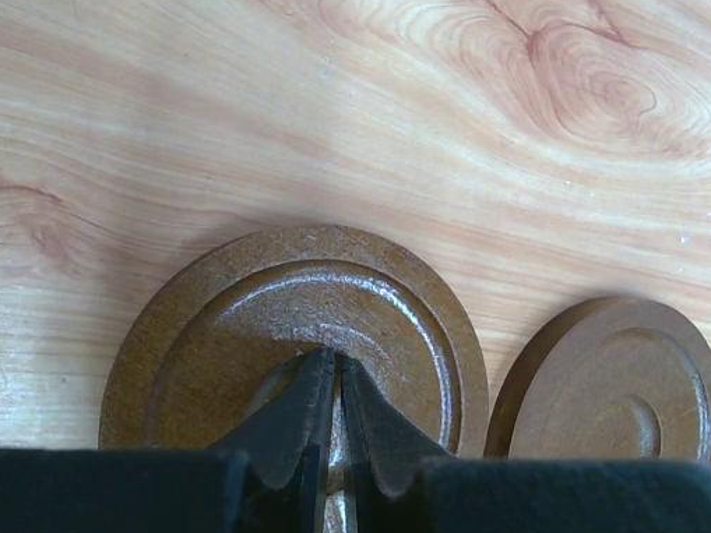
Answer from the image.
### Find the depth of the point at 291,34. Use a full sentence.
The estimated depth of the point at 291,34 from the camera is 15.0 cm.

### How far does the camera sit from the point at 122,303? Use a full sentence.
The image puts the point at 122,303 at a depth of 13.1 cm.

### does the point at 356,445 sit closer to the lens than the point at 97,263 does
yep

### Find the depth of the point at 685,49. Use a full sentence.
The z-distance from the camera to the point at 685,49 is 21.8 cm.

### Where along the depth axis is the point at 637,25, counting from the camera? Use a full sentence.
The depth of the point at 637,25 is 20.7 cm.

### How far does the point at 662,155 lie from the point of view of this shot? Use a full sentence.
The camera is separated from the point at 662,155 by 21.3 cm.

